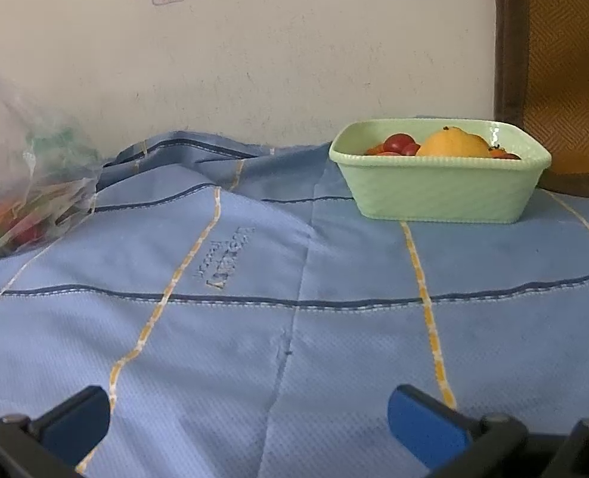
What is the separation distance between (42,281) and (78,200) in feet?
0.461

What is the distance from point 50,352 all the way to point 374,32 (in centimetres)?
42.3

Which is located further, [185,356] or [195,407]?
[185,356]

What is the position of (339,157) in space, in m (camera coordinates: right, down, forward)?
(0.033, -0.060, 0.320)

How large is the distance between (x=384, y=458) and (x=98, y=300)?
20.8 cm

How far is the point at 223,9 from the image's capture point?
42.3 centimetres

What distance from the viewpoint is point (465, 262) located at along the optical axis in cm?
27.1

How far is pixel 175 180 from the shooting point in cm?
44.0

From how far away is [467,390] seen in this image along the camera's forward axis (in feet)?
0.590

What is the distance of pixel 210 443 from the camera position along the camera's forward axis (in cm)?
16.8

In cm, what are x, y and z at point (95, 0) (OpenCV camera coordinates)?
(-21.2, -27.3, 40.8)

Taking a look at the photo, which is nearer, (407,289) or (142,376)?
(142,376)

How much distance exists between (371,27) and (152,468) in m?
0.445

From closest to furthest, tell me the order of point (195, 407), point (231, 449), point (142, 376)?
point (231, 449) → point (195, 407) → point (142, 376)

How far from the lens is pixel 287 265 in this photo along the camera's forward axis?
0.292 m

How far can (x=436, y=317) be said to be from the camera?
22.7cm

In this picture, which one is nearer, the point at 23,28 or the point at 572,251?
the point at 572,251

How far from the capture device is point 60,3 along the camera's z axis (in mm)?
404

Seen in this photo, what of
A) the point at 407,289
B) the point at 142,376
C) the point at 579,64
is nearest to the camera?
the point at 142,376

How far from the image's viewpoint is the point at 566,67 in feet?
1.364

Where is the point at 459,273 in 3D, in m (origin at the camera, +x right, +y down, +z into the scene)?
(0.103, 0.019, 0.261)

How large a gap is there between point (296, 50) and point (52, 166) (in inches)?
11.12

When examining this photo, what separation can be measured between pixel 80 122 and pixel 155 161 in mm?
113
